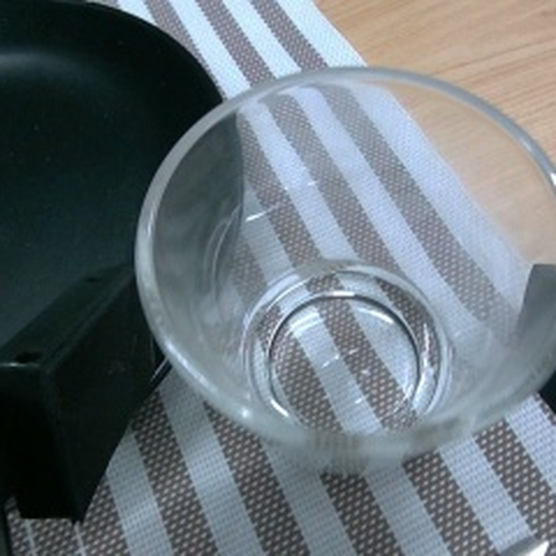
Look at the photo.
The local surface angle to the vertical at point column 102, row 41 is 56 deg.
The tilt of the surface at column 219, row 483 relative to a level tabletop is 1 deg.
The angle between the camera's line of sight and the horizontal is 64 deg.
